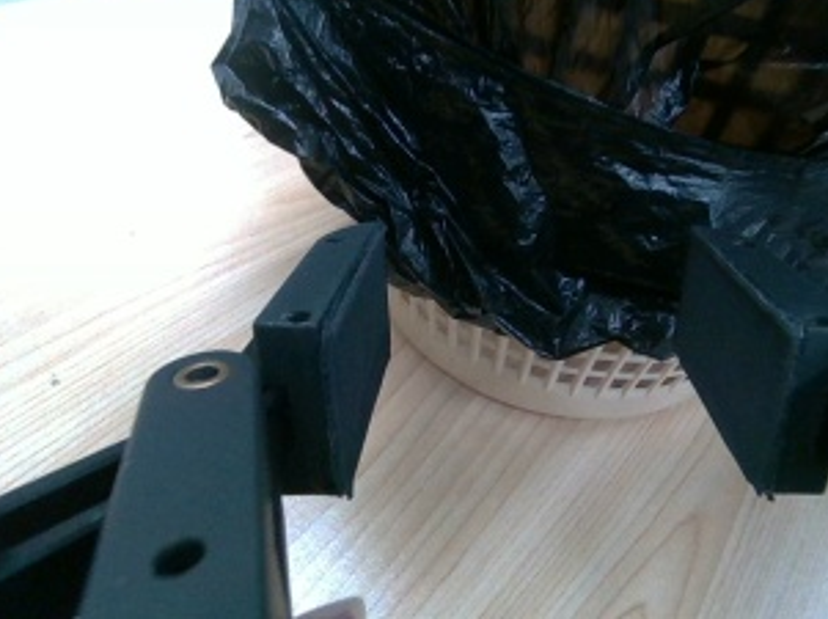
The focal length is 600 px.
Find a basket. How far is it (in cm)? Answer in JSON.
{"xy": [609, 383], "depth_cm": 21.2}
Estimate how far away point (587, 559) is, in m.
0.204
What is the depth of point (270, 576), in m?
0.050
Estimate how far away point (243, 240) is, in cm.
27.8
